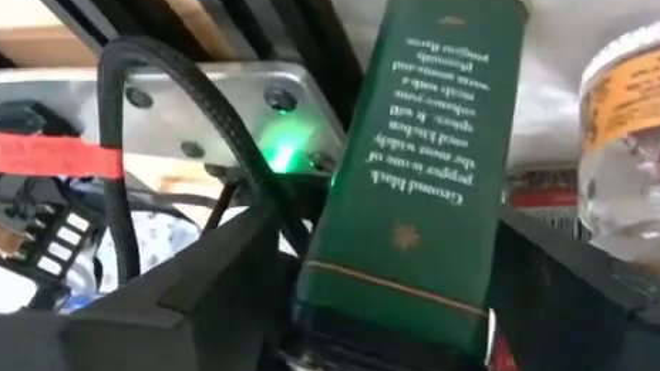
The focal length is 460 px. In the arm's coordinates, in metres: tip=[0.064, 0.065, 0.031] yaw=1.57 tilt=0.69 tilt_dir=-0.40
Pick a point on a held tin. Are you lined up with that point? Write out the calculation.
Held tin: at (421, 168)
Where the gripper would land if lowered vertically: (419, 71)
Gap right in the image ≈ 0.006 m
Gap up in the image ≈ 0.029 m, ignoring height (the point only appears below the landing spot because of the viewpoint)
Image right, in the arm's axes = (cos(yaw), sin(yaw)) = (cos(1.57), sin(1.57)) = (0.001, 1.000)
Image up, in the arm's axes = (-sin(yaw), cos(yaw)) = (-1.000, 0.001)
Move = gap right × image right + gap up × image up = 0.006 × (0.001, 1.000) + 0.029 × (-1.000, 0.001) = (-0.029, 0.006) m
Goal = tip + move = (0.064, 0.065) + (-0.029, 0.006) = (0.035, 0.071) m
Length of the move = √((-0.029)² + 0.006²) = 0.030 m
Lined up (within 0.02 m)? 0.030 ≥ 0.02, so no
